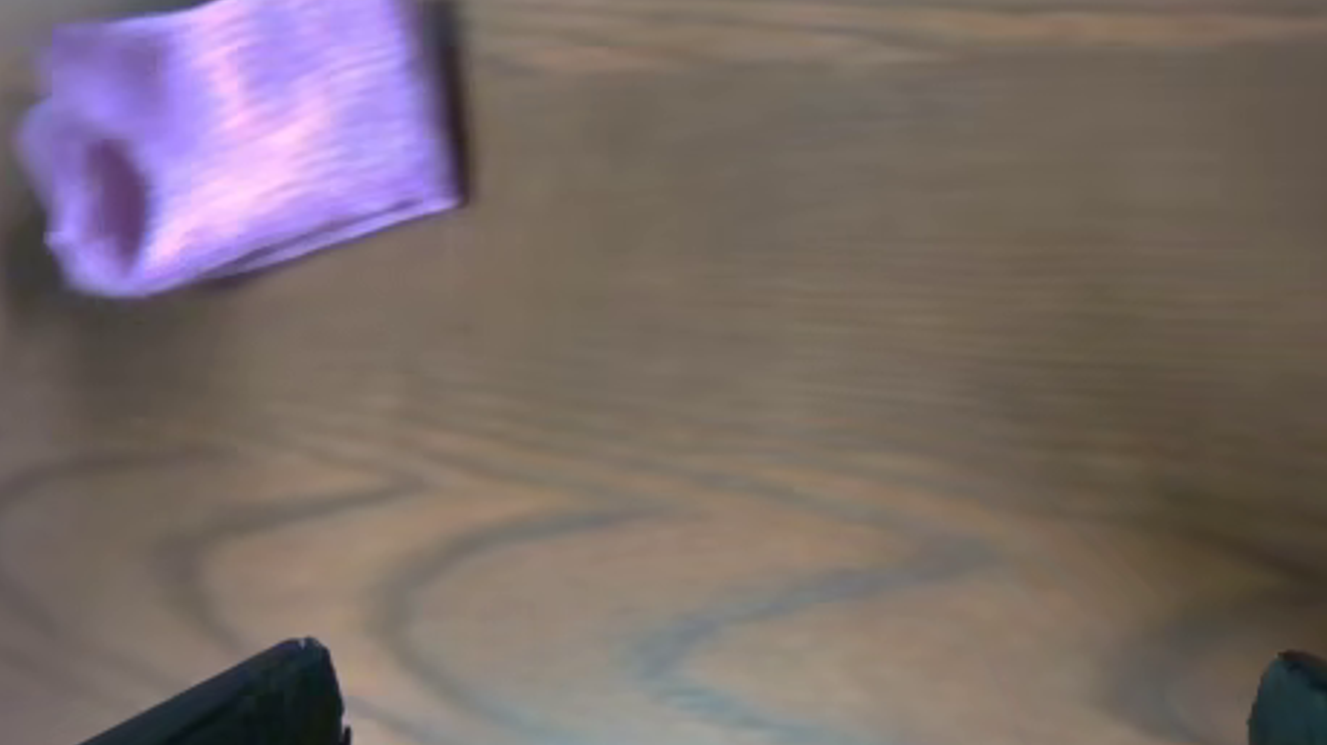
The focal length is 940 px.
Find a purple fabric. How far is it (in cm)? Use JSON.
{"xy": [236, 140], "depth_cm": 37.4}
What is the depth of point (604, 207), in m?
0.355
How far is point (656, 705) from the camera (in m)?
0.275
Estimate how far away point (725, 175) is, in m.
0.347
